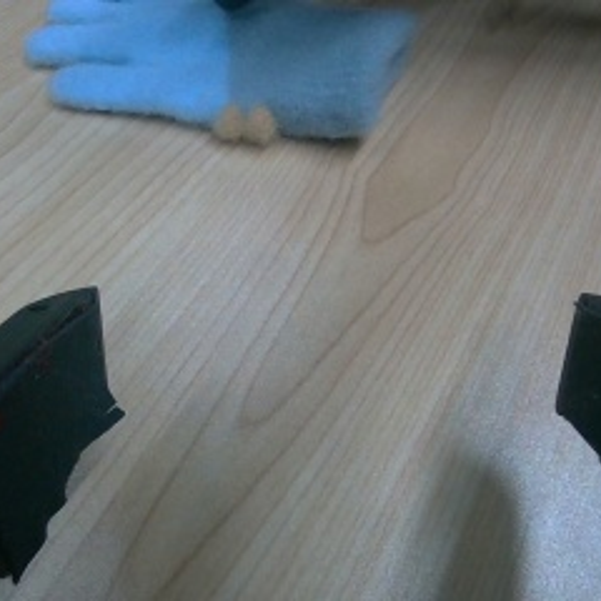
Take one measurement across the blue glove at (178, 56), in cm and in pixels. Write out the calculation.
True span ≈ 12.7 cm
Opposite edges: (29, 42), (393, 78)
Apparent span = √((393 − 29)² + (78 − 42)²) = 366 px
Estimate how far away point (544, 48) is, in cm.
19.8
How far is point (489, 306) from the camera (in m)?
0.133
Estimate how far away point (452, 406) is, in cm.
11.8
